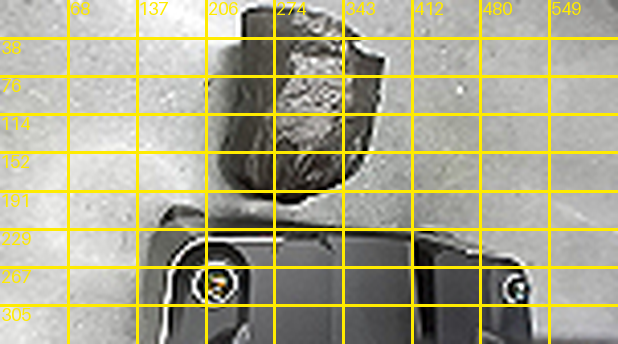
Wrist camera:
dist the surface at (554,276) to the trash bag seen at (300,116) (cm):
108.9
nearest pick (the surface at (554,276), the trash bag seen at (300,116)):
trash bag seen at (300,116)
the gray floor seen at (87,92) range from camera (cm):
67.6
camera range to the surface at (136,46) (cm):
71.1
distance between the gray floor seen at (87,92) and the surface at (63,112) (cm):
5.6
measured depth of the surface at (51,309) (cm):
65.4
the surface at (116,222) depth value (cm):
69.2
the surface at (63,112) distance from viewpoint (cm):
66.1
